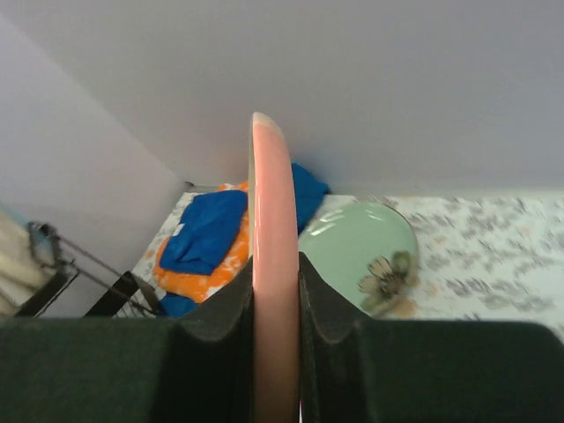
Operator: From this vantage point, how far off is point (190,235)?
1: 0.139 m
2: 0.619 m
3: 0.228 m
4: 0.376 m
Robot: 2
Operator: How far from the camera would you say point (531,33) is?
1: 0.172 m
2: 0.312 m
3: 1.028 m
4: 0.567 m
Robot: 2
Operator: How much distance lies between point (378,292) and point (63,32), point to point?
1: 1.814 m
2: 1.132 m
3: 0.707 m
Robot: 3
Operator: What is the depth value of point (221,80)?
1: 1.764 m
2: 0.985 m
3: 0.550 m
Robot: 3
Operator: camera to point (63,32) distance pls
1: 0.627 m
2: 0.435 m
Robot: 1
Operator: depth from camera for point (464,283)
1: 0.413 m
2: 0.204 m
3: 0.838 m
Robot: 1
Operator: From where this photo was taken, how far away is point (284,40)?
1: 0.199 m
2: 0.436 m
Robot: 2
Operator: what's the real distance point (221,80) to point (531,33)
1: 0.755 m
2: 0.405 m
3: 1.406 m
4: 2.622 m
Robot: 2
